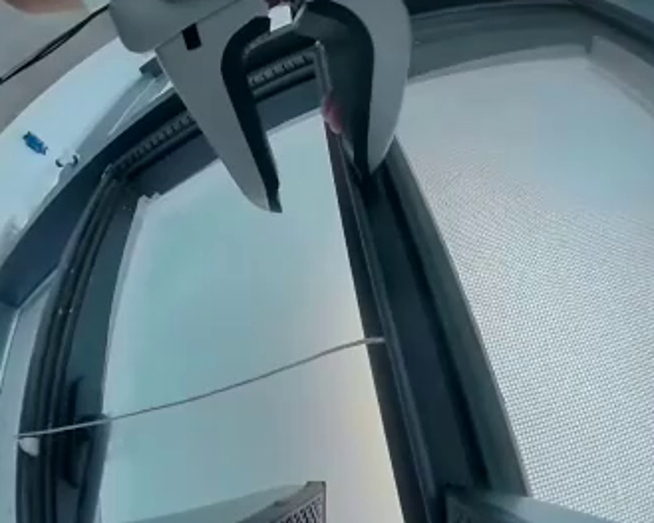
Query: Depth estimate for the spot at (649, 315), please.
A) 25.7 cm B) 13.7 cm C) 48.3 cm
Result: B
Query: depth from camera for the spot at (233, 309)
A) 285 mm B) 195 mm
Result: A
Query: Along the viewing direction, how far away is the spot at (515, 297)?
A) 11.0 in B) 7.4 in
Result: B
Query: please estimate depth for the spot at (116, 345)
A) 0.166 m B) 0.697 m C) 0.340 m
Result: C
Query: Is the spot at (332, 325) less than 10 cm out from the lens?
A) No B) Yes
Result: A
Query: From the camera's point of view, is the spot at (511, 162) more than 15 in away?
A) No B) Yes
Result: A
